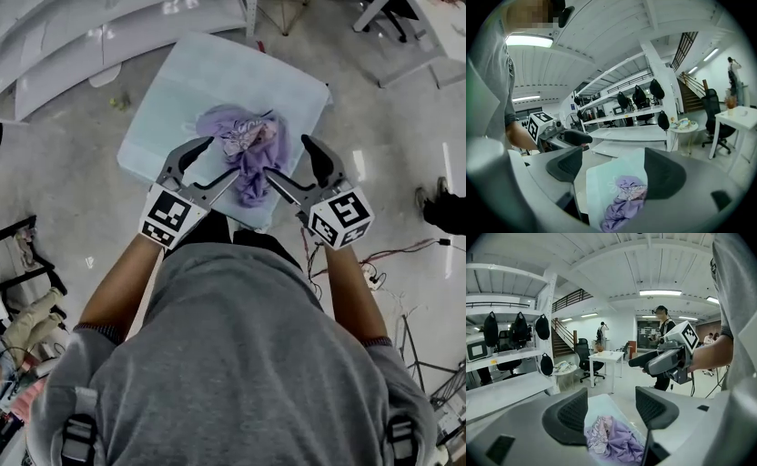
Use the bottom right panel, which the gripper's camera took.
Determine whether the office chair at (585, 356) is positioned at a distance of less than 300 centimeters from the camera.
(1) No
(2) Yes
(2) Yes
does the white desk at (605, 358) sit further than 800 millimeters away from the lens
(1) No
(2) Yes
(2) Yes
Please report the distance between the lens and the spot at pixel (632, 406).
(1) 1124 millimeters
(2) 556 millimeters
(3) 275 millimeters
(1) 1124 millimeters
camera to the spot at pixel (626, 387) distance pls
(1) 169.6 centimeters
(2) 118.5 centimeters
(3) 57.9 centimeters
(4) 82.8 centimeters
(1) 169.6 centimeters
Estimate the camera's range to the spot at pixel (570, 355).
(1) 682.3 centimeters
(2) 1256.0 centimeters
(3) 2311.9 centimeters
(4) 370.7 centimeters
(4) 370.7 centimeters
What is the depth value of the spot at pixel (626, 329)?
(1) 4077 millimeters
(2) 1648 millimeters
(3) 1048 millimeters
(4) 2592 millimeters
(1) 4077 millimeters
